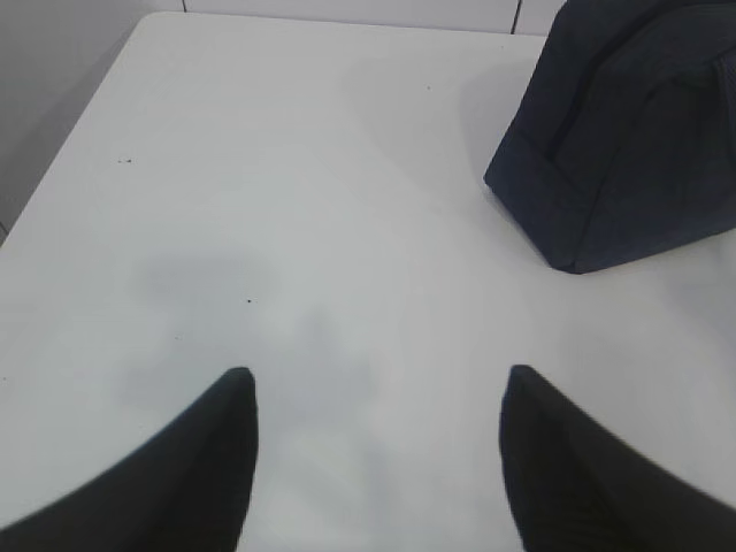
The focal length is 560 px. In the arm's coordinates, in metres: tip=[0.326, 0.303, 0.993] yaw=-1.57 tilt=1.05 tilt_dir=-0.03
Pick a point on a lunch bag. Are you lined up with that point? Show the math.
Lunch bag: at (627, 139)
Where the gripper would land if it went straight down: below the picture
Error right in the picture ≈ 0.169 m
Error up in the picture ≈ 0.243 m
Picture right, in the arm's axes = (cos(yaw), sin(yaw)) = (cos(-1.57), sin(-1.57)) = (0.001, -1.000)
Picture up, in the arm's axes = (-sin(yaw), cos(yaw)) = (1.000, 0.001)
Move = error right × picture right + error up × picture up = 0.169 × (0.001, -1.000) + 0.243 × (1.000, 0.001) = (0.243, -0.169) m
Target = tip + move = (0.326, 0.303) + (0.243, -0.169) = (0.569, 0.134) m
Distance to move = √(0.243² + (-0.169)²) = 0.296 m
Lined up (within 0.02 m)? 0.296 ≥ 0.02, so no
